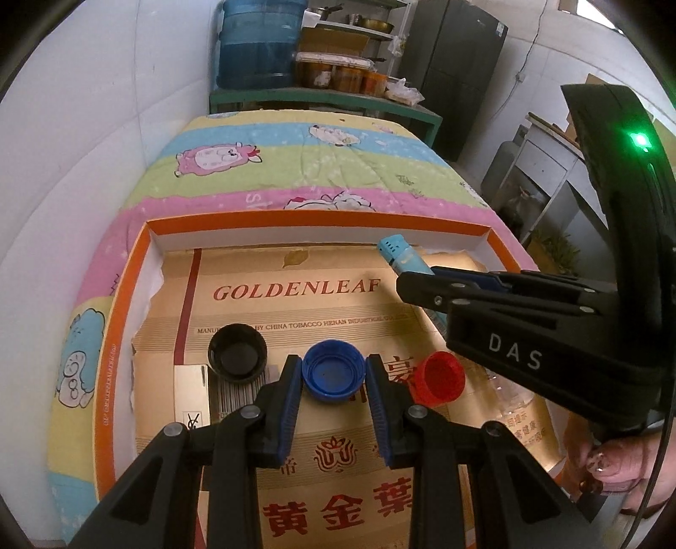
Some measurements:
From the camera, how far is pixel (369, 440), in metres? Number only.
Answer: 0.117
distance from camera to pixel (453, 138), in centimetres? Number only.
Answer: 166.8
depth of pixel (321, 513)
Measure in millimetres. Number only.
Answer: 91
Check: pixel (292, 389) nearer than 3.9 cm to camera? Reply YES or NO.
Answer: NO
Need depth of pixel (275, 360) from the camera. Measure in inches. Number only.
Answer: 5.2
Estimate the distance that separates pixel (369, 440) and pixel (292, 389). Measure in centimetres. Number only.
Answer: 5.9
